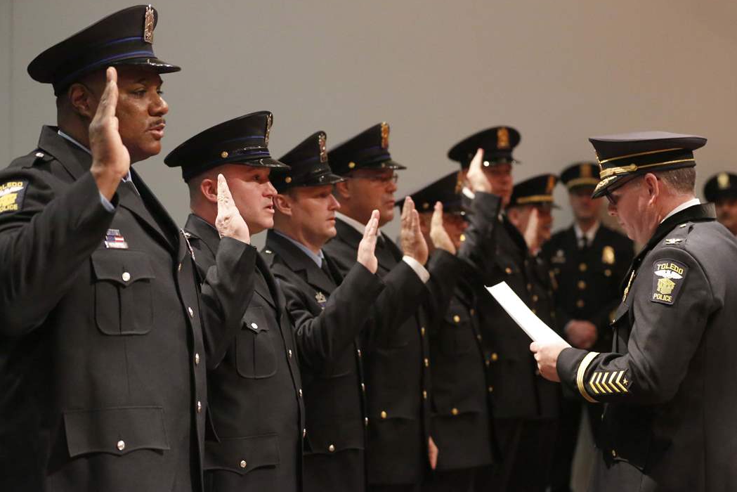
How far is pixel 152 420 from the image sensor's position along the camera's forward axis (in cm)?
214

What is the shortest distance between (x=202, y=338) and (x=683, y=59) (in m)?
5.24

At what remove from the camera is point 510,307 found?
2.90m

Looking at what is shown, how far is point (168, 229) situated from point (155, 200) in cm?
8

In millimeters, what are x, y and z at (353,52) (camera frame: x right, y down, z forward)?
(-75, -980, 5108)

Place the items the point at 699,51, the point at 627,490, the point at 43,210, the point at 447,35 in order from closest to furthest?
the point at 43,210, the point at 627,490, the point at 447,35, the point at 699,51

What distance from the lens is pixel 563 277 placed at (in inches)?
248

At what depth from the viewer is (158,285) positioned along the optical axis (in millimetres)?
2242

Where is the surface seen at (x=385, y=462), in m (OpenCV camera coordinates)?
(0.06, 0.79, 3.71)

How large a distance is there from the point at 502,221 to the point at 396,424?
5.64 feet

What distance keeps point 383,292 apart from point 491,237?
3.33ft

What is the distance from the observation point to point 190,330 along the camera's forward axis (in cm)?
229

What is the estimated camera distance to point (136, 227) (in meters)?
2.27

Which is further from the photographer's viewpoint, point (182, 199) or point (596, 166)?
point (596, 166)

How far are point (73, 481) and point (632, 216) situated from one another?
5.53 feet

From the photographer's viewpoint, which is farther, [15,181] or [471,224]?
[471,224]

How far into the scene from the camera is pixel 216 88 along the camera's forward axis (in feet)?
14.3

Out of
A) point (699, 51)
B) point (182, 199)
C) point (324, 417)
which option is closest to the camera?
point (324, 417)

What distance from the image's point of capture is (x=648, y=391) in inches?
102

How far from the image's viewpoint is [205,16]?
4342 mm

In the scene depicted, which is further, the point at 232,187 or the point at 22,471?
the point at 232,187

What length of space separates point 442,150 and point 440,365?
5.38ft

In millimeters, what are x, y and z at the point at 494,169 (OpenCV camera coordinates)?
(658, -400, 5250)
